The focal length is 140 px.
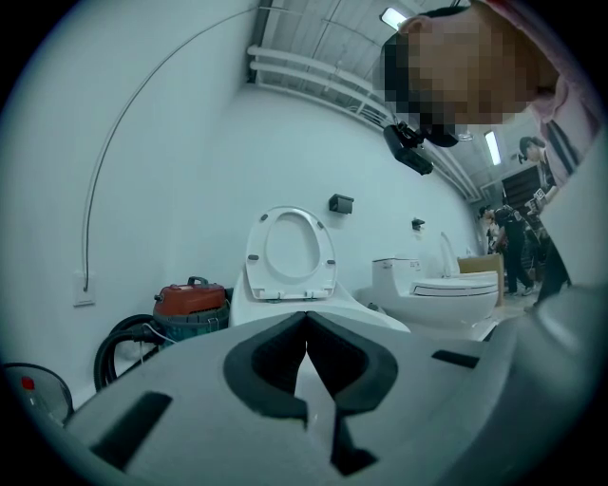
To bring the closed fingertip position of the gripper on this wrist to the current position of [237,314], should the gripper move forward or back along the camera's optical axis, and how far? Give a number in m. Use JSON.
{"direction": "forward", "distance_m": 0.198}

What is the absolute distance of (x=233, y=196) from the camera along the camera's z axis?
2.894 feet

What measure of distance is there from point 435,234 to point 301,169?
2.039 m

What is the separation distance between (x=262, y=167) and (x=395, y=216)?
4.502 feet

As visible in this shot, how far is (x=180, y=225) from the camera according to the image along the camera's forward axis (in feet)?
2.416

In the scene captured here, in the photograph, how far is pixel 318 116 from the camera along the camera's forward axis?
1327 mm

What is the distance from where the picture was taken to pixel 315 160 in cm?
115.8

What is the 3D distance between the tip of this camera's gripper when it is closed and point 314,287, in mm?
440

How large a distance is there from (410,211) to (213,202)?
200.4 centimetres

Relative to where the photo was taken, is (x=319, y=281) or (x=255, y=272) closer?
(x=255, y=272)

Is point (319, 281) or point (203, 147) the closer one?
point (319, 281)

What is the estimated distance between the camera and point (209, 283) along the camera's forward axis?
73.8cm

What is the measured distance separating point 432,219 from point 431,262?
661 mm

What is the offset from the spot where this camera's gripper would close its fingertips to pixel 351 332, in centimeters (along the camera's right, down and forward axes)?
(2.0, 0.0, -3.6)

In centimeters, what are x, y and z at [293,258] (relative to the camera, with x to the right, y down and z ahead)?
(-4.3, 6.7, 58.0)

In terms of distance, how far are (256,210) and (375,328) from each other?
3.132ft

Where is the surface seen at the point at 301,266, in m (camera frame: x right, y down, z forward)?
(-0.009, 0.097, 0.574)

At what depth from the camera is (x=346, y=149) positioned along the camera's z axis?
1321 millimetres

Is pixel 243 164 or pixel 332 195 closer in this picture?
pixel 243 164

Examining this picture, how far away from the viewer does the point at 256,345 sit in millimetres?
64

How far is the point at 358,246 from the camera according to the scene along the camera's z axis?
1132 millimetres

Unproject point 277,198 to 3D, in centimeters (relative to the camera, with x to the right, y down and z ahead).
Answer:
(-18.3, -30.8, 98.3)

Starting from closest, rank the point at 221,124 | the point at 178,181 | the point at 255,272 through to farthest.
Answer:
the point at 255,272 → the point at 178,181 → the point at 221,124

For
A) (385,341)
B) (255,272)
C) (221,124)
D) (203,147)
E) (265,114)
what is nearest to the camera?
(385,341)

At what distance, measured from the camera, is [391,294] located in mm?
728

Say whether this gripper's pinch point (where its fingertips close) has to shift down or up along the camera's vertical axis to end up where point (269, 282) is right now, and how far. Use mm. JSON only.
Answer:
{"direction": "down", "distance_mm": 87}

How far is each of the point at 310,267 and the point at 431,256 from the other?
189.2 centimetres
